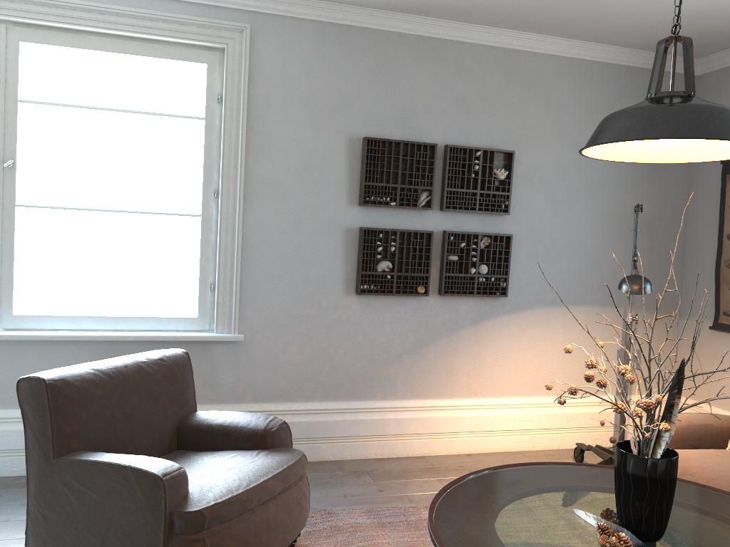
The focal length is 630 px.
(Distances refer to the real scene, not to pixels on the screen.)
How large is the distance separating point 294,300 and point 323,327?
245 millimetres

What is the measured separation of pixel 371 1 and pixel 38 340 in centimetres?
266

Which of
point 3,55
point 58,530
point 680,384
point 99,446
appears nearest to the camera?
point 680,384

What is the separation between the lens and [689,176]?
4.54 meters

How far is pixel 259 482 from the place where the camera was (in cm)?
234

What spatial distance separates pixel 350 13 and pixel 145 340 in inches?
88.5

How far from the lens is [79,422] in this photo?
241 centimetres

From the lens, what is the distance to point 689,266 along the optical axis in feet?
14.9

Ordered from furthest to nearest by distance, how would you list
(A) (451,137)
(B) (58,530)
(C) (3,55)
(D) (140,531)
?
(A) (451,137), (C) (3,55), (B) (58,530), (D) (140,531)

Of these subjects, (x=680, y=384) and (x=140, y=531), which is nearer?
(x=680, y=384)

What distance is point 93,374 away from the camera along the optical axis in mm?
2520

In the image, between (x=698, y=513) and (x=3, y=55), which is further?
(x=3, y=55)

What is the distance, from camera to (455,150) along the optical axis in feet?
13.0

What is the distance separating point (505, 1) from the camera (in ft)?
11.7

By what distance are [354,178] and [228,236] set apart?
0.84 meters

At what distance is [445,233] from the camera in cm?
398

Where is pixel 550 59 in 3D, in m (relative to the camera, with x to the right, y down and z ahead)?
(1.23, -1.39, 4.18)

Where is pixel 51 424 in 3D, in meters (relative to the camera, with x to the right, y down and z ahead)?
(-1.16, 0.57, 2.33)

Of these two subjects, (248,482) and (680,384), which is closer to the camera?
(680,384)

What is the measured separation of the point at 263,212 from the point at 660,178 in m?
2.81

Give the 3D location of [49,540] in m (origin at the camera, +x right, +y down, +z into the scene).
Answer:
(-1.16, 1.00, 2.33)

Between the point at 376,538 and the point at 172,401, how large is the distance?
1098mm

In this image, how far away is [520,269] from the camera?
4210 millimetres
